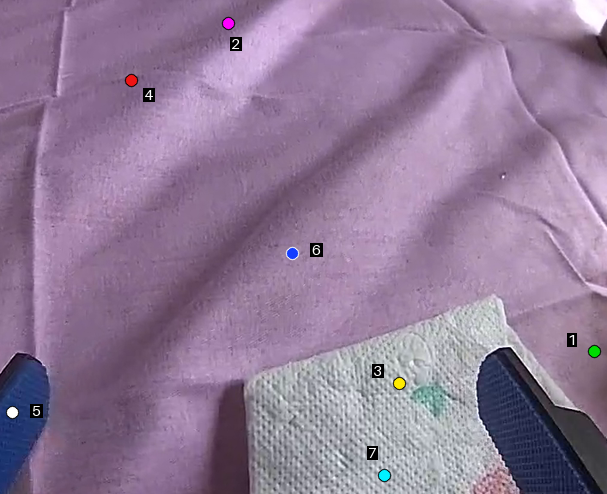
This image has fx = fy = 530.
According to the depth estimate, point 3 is 0.134 metres from the camera.
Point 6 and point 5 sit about 0.090 metres from each other.
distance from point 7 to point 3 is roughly 0.025 metres
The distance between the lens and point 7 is 0.121 metres.
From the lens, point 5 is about 0.089 metres away.
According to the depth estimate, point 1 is 0.158 metres from the camera.
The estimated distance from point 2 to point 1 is 0.195 metres.
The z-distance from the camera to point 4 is 0.183 metres.
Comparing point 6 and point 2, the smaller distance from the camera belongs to point 6.
